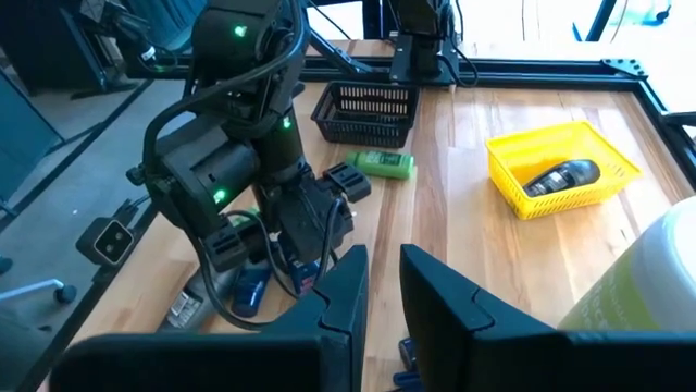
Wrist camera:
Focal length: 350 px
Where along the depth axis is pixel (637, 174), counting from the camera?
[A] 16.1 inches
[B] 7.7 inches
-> A
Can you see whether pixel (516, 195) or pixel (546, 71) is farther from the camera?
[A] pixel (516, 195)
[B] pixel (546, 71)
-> B
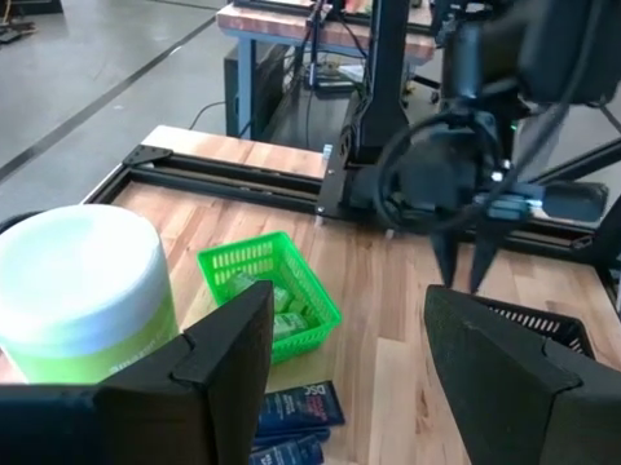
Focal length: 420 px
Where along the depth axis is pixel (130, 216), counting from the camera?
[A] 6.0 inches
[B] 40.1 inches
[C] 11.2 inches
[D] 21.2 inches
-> C
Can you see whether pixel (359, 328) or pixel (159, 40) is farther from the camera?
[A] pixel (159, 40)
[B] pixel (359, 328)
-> A
